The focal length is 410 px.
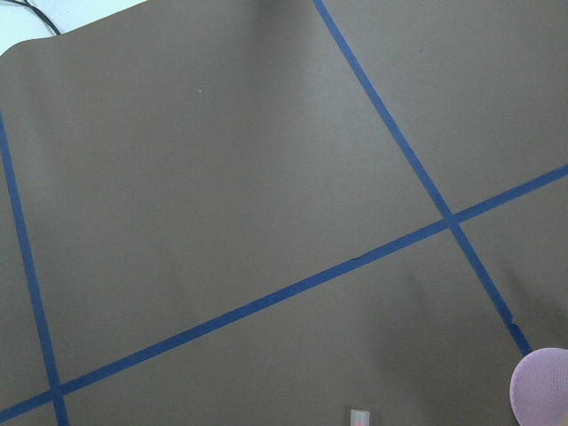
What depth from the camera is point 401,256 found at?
391 mm

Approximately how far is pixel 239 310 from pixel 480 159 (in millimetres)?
282

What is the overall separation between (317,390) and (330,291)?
87 mm

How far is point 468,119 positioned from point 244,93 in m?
0.241

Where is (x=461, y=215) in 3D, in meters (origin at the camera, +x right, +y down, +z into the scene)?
(0.171, 0.000, 0.398)

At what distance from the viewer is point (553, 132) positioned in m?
0.418

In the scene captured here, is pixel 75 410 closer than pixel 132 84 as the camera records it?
Yes

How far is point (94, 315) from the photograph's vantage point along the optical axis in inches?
15.61

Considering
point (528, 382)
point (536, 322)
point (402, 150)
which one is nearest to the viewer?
point (528, 382)

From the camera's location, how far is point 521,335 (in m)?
0.361

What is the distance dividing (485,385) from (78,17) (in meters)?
0.740

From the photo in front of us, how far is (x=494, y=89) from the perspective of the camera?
17.23 inches

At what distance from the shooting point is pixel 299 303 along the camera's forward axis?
0.385 meters

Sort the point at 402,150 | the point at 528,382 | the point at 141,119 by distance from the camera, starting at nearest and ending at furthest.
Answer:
the point at 528,382, the point at 402,150, the point at 141,119

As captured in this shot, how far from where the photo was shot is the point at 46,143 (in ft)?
1.509

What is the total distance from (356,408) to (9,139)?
464mm

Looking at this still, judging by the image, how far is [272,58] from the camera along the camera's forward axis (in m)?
0.471

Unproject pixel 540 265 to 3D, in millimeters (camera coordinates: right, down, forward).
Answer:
(236, 47, 378)

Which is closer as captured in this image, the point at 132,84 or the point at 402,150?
the point at 402,150

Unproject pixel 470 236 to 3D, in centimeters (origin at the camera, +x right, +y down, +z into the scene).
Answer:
(17.8, 2.1, 39.2)

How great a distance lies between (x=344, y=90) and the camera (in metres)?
0.451

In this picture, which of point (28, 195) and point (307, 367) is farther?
point (28, 195)
